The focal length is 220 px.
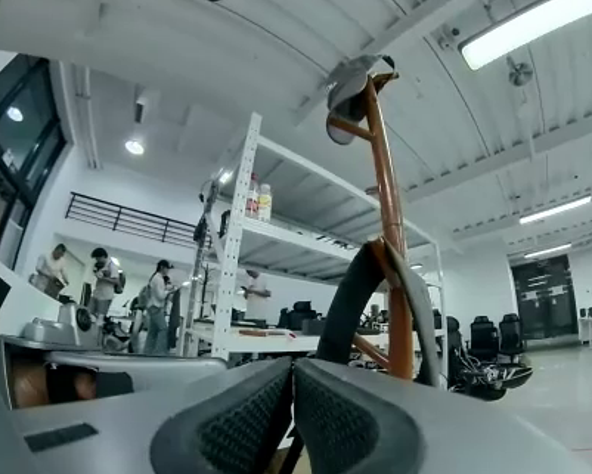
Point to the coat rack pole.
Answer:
(390, 237)

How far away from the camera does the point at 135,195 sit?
526.0cm

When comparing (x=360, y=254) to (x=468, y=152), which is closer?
(x=360, y=254)

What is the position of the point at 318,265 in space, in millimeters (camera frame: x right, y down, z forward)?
(134, 169, 1329)

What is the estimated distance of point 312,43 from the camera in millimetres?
1341

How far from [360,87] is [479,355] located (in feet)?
18.015

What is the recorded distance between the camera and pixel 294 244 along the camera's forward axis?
35.57 inches

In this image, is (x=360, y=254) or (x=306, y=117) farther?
(x=306, y=117)

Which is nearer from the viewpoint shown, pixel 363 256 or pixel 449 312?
pixel 363 256

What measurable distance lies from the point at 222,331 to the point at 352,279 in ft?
1.777

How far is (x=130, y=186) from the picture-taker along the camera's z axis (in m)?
5.251

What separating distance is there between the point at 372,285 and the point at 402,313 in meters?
0.059

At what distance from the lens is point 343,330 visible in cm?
25.0

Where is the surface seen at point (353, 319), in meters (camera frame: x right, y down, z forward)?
(0.071, 0.101, 0.258)

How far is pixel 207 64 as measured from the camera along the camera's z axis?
56.43 inches

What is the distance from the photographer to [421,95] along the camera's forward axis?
1625 mm

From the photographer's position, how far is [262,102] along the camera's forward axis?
1.801 metres

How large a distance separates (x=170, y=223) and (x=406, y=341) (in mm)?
6520
